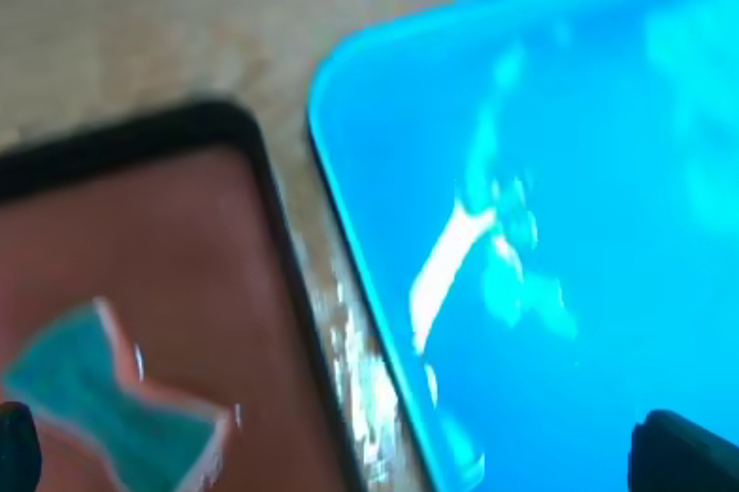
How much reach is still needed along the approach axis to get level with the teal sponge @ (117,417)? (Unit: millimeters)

119 millimeters

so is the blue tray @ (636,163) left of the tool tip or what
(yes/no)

no

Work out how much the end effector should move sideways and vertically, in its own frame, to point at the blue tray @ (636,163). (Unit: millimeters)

right by 153 millimeters, then down by 39 millimeters

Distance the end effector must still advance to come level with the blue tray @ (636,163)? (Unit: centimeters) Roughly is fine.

22 centimeters

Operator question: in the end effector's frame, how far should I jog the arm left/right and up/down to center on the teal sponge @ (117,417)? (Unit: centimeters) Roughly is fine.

left by 9 centimeters, then down by 11 centimeters

